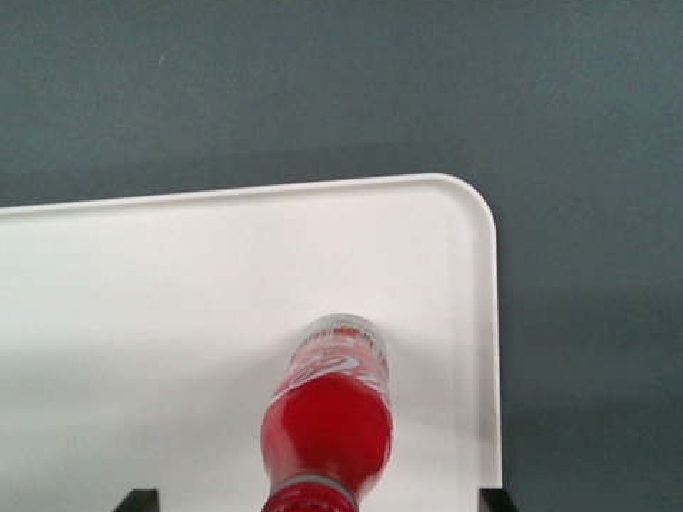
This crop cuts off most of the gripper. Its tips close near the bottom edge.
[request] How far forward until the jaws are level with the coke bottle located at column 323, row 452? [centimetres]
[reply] 2.4 centimetres
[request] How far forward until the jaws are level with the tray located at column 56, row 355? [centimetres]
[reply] 16.7 centimetres
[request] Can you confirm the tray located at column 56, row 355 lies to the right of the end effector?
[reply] no
